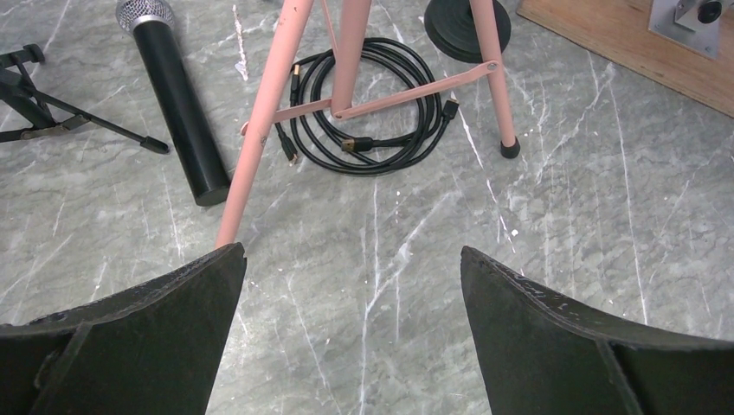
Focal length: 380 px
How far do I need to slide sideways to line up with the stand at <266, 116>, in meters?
0.053 meters left.
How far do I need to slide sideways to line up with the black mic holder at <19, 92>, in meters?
0.254 meters left.
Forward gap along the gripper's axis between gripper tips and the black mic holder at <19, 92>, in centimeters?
Approx. 15.9 centimeters.
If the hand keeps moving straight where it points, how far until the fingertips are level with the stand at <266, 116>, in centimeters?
Approx. 9.8 centimeters.
